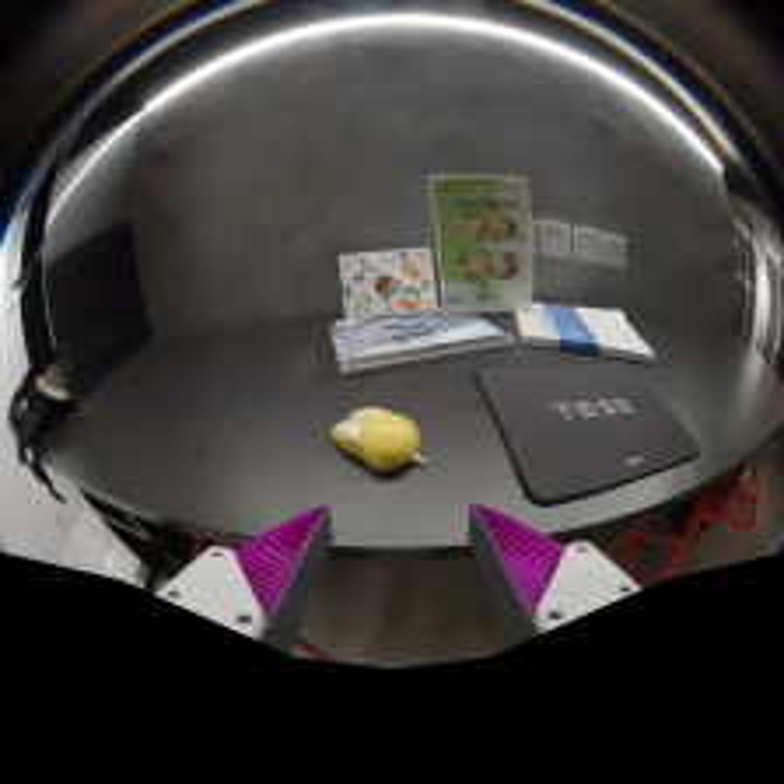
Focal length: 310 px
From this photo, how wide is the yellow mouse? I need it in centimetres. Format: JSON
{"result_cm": 5.5}
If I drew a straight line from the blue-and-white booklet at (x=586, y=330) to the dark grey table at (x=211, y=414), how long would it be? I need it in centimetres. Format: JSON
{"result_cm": 68.3}
